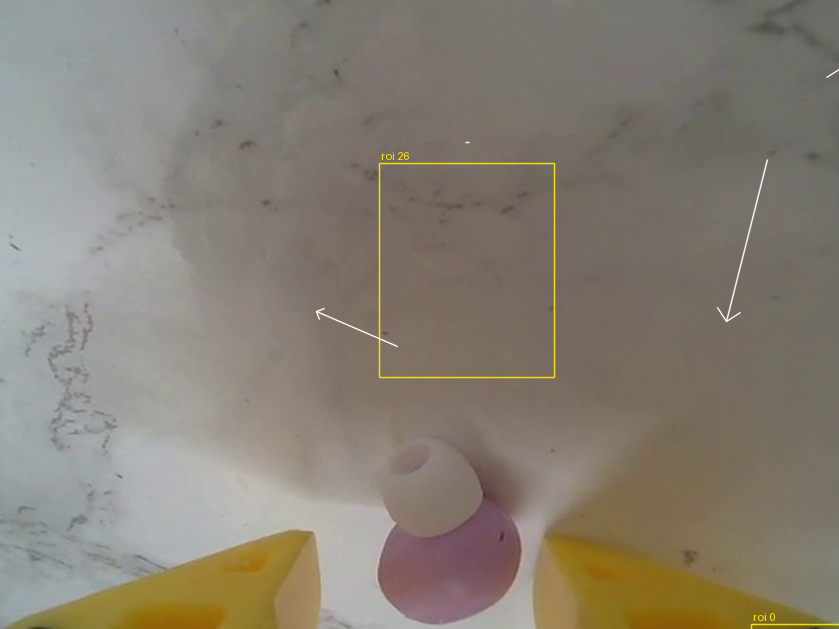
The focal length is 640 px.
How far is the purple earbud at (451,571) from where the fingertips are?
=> Approximately 1.1 cm
